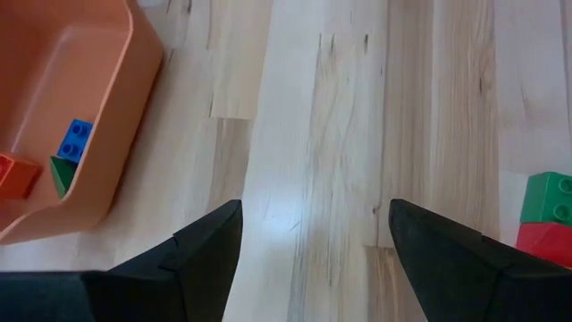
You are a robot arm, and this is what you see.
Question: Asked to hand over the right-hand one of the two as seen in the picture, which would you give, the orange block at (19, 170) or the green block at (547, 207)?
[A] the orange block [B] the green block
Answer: [B] the green block

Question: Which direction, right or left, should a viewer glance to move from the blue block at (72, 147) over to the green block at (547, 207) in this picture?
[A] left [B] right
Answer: [B] right

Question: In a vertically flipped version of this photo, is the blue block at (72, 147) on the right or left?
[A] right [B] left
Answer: [B] left

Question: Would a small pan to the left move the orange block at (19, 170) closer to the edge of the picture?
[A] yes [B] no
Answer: [B] no

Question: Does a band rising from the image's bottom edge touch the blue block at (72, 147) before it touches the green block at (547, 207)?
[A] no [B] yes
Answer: [A] no

